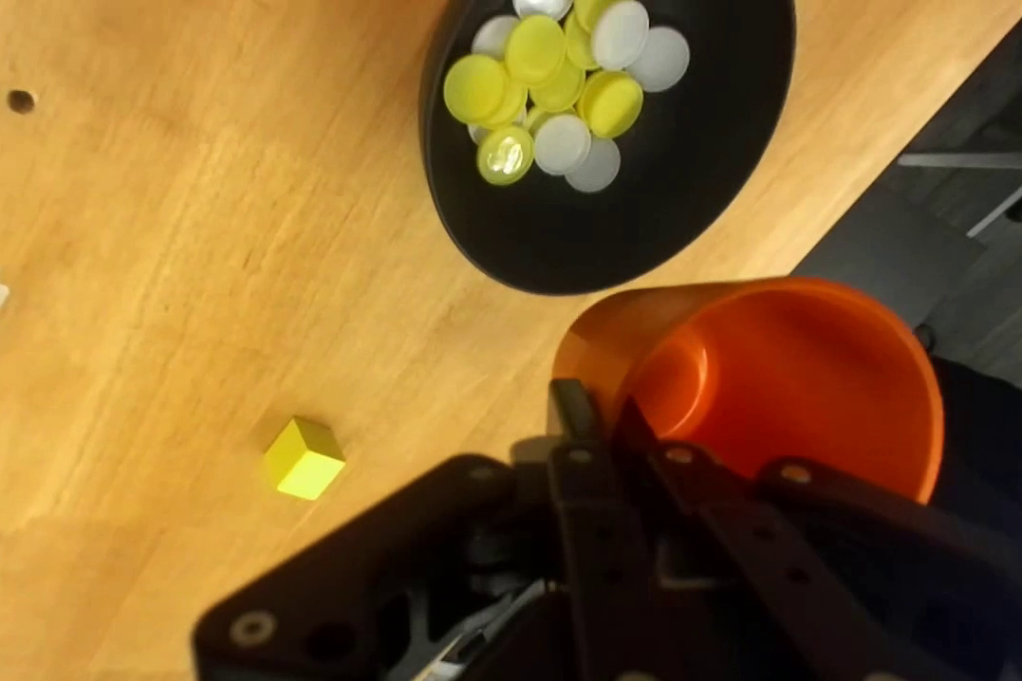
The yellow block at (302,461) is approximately 4 cm in width.
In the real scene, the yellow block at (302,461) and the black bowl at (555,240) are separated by 19 cm, point to point.
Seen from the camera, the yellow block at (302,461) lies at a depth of 41 cm.
